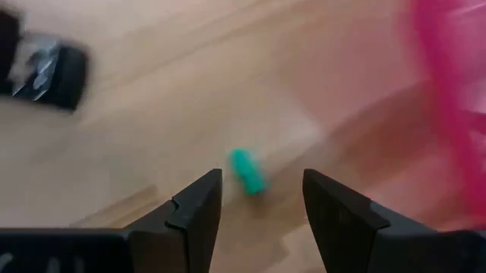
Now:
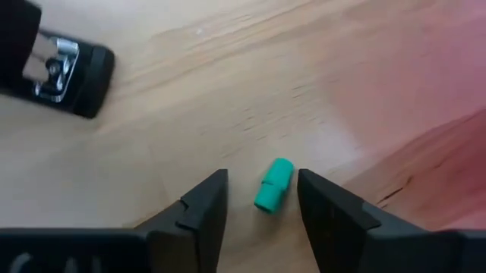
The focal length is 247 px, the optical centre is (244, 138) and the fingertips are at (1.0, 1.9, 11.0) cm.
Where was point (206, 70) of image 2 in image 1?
[174, 63]
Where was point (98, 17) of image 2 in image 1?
[69, 18]
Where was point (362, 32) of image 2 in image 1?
[305, 25]
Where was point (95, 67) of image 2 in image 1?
[70, 66]
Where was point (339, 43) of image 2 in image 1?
[286, 35]
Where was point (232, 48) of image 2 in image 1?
[196, 42]
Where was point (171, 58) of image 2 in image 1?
[141, 53]
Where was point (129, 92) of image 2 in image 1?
[105, 87]
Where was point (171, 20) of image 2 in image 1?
[140, 19]
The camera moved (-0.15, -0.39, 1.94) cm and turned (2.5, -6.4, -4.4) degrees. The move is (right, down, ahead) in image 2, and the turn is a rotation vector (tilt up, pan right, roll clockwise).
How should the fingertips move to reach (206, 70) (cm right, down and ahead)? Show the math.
Match in image 1: (174, 63)
Lens distortion: small
With the camera's turn undone = (174, 63) rotated by (-2.5, 6.4, 4.4) degrees = (209, 72)
Shift in x = 209 - 206 = 3 px, too small to triangulate
Depth ≈ 11.6 cm
Right of the camera = (x - centre x) × depth / focal length = (206 - 244) × 11.6 / 247 = -1.8 cm
Down from the camera = (y - centre y) × depth / focal length = (70 - 138) × 11.6 / 247 = -3.2 cm
From the fingertips = (right, down, depth) - fingertips = (-1.8, -3.2, 11.6) - (1.0, 1.9, 11.0) = (-2.8, -5.1, 0.6) cm
Between the fingers? no
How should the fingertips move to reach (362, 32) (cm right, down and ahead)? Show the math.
Match in image 1: (305, 25)
Lens distortion: small
With the camera's turn undone = (305, 25) rotated by (-2.5, 6.4, 4.4) degrees = (342, 40)
Shift in x = 342 - 362 = -20 px
Pixels from centre = 342 - 244 = 98 px
Depth = (focal length × move right - pixels from centre × move ahead) / shift = (247 × (-0.15) - 98 × 1.94) / (-20) = (-37.05 - 190.12) / (-20) = -227.17 / (-20) = 11.4 cm
Right of the camera = (x - centre x) × depth / focal length = (362 - 244) × 11.4 / 247 = 5.4 cm
Down from the camera = (y - centre y) × depth / focal length = (32 - 138) × 11.4 / 247 = -4.9 cm
From the fingertips = (right, down, depth) - fingertips = (5.4, -4.9, 11.4) - (1.0, 1.9, 11.0) = (4.4, -6.8, 0.4) cm
Between the fingers? no
